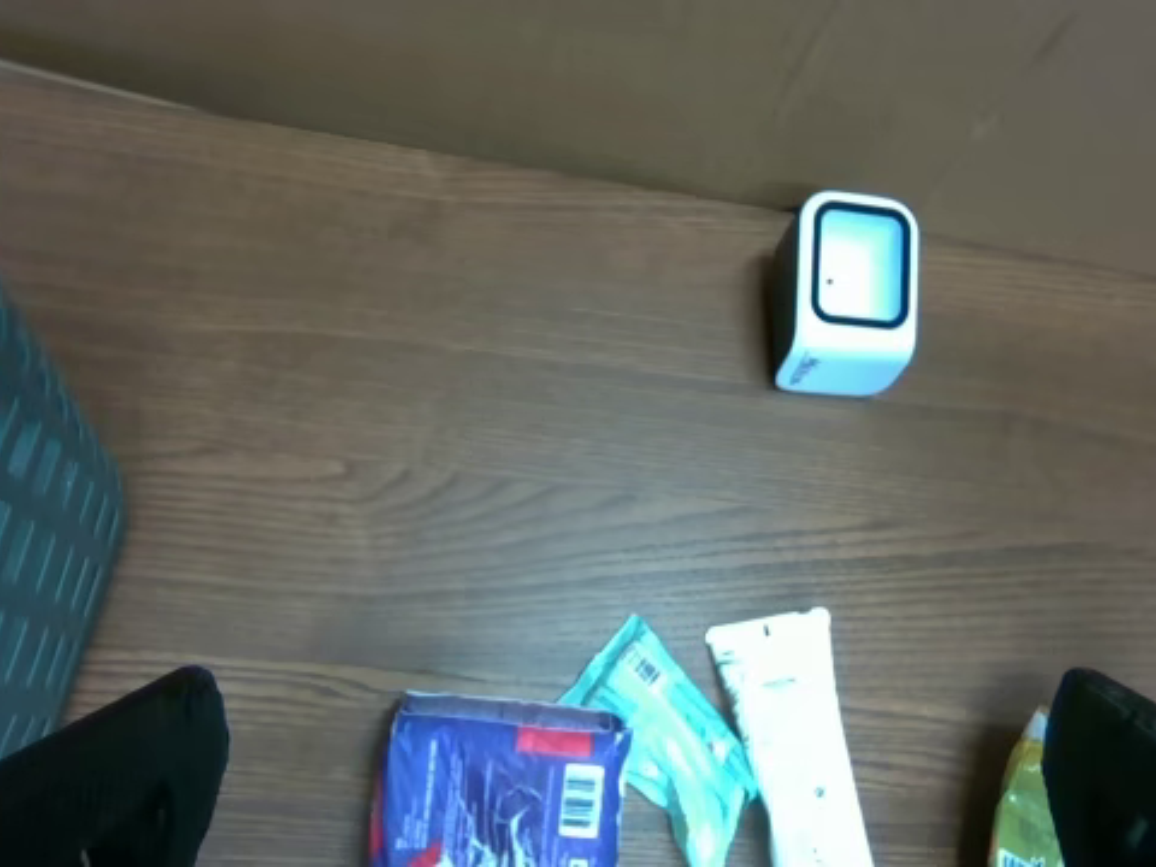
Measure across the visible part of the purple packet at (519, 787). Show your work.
Physical size ≈ 11.7 cm
Edge pixels: (382, 778), (622, 795)
Apparent size = √((622 - 382)² + (795 - 778)²) = 241 px
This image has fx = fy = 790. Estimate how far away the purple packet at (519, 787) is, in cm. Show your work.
Distance = focal length · physical size / apparent size = 790 · 11.7 / 241 = 38.4 cm
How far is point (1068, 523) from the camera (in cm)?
58.2
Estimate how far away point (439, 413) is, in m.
0.52
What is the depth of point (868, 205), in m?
0.54
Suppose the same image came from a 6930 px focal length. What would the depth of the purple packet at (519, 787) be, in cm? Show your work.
Distance = focal length · physical size / apparent size = 6930 · 11.7 / 241 = 336.4 cm
